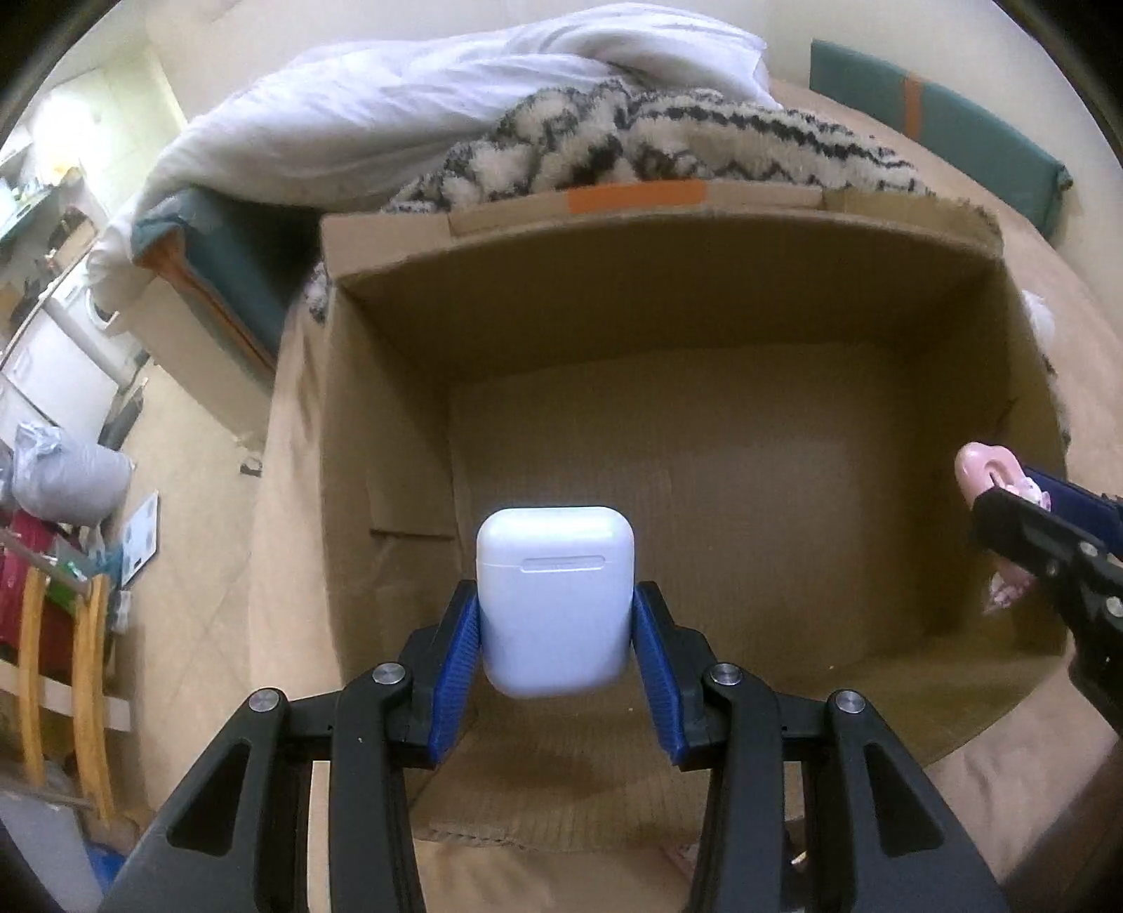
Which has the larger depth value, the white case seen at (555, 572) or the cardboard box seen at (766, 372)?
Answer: cardboard box
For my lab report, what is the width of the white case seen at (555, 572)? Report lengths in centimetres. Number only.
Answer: 3.9
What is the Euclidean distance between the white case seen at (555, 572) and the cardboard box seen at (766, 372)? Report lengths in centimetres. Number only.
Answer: 16.6
